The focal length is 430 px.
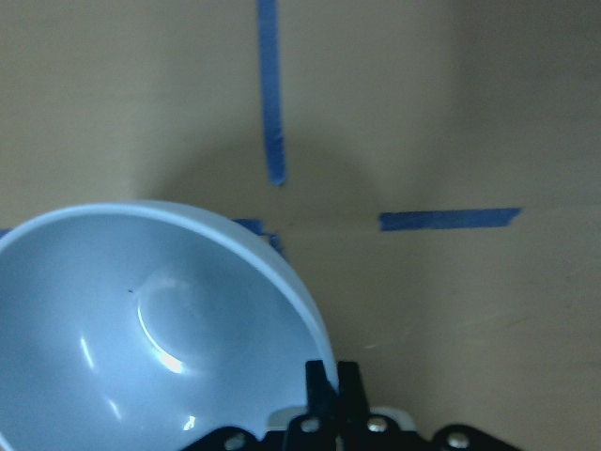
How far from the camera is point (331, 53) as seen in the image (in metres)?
0.226

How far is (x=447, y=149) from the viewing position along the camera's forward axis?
0.765 feet

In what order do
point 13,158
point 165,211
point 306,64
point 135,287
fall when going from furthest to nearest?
point 13,158 > point 306,64 > point 135,287 > point 165,211

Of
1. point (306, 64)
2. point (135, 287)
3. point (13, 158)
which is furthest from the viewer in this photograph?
point (13, 158)

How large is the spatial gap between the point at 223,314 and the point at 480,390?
167 millimetres

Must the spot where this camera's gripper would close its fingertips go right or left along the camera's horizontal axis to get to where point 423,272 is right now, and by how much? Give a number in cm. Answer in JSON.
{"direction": "right", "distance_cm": 5.6}

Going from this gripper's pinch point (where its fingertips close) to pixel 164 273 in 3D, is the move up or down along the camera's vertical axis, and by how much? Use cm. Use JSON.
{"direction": "up", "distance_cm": 3.6}

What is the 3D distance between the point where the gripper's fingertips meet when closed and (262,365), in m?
0.052

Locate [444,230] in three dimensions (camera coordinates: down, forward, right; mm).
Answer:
(3, 243, 78)

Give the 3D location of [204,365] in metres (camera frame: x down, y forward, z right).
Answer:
(0.068, 0.210, -0.049)

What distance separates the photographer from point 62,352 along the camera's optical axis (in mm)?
184

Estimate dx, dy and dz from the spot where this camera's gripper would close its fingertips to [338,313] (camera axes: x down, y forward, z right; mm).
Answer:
(-6, 98, 8)

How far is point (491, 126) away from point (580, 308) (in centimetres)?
11.8

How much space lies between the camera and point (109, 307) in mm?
194

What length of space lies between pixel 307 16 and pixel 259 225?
11.4 centimetres

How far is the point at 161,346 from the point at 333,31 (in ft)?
0.588

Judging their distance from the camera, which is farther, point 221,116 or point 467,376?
point 467,376

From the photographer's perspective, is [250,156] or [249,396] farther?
[250,156]

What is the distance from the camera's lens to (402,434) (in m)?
0.110

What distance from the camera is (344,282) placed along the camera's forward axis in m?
0.253

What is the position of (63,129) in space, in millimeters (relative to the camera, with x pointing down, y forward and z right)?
(-54, 243, -135)

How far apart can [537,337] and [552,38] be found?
164 millimetres

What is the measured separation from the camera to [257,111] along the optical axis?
9.23 inches

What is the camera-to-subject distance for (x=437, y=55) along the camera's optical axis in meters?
0.223

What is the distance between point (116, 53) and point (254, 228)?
11.9 centimetres

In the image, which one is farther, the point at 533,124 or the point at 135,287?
the point at 533,124

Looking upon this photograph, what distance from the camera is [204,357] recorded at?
21.0cm
